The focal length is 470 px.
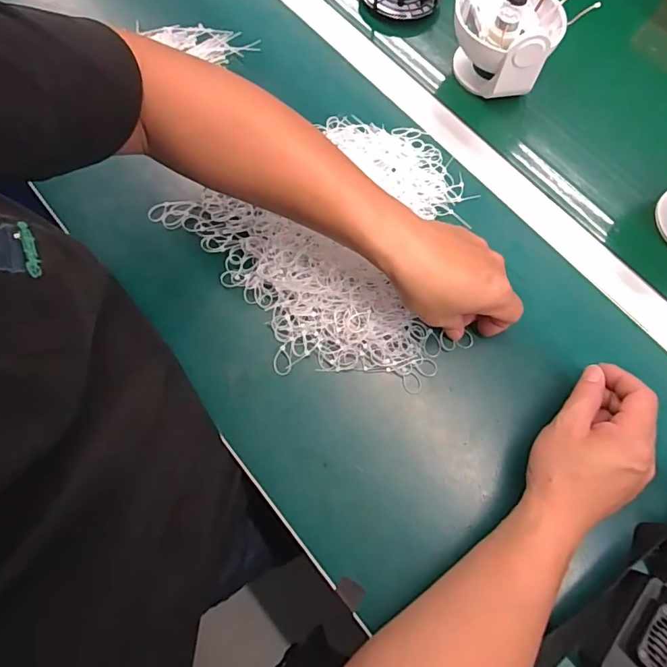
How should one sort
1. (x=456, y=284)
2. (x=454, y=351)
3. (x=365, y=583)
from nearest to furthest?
(x=456, y=284), (x=365, y=583), (x=454, y=351)

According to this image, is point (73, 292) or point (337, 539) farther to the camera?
point (337, 539)

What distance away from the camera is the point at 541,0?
43.8cm

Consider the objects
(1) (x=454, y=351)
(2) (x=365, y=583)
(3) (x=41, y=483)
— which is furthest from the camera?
(1) (x=454, y=351)

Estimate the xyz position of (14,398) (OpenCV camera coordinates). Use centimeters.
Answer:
(-14.2, 2.7, 23.5)

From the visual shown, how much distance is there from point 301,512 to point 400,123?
0.386 m

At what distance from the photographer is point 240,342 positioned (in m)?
0.425

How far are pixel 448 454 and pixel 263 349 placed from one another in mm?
180

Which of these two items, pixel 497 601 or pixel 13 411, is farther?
pixel 497 601

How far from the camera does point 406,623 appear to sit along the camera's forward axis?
0.331m

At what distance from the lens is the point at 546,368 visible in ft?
1.321

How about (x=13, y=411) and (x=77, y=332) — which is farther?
(x=77, y=332)

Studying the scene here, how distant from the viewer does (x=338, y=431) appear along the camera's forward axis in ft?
1.318

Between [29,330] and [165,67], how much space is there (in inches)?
7.24

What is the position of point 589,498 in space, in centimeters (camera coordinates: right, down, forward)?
(17.3, 11.0, 31.1)

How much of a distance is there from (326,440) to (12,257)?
0.821ft

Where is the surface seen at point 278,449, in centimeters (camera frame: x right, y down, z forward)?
(-4.1, 9.1, 40.3)

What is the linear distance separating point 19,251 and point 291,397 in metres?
0.224

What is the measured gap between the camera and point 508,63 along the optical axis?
422mm

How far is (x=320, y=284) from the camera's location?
404mm

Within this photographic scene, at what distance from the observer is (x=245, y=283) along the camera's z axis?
0.431 metres

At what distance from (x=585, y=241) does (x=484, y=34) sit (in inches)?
9.21

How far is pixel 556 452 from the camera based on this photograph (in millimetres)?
331
